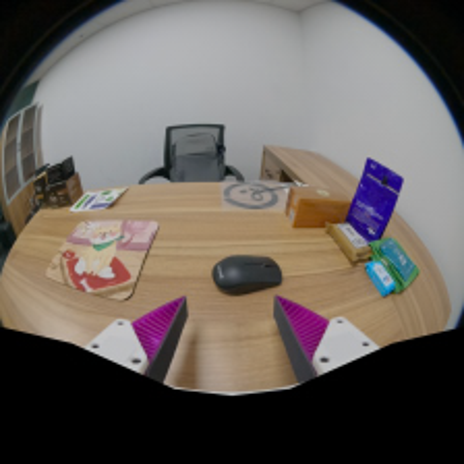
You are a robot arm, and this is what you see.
Suppose the picture is reflected across a vertical line. Would the purple package at <373, 199> then sit to the right or left of the black mouse at <239, 274>?
A) left
B) right
Answer: A
If the photo were cut along a vertical line running between the purple package at <373, 199> and the black mouse at <239, 274>, which piece would hold the black mouse at <239, 274>, the left or right one?
A) left
B) right
Answer: A
Would the cardboard box at <307, 206> be on the left or right hand side of a person facing the camera head-on?
A) right
B) left
Answer: B
To grab the cardboard box at <307, 206>, should the gripper move toward the right or left side of the image?
A) right
B) left
Answer: A
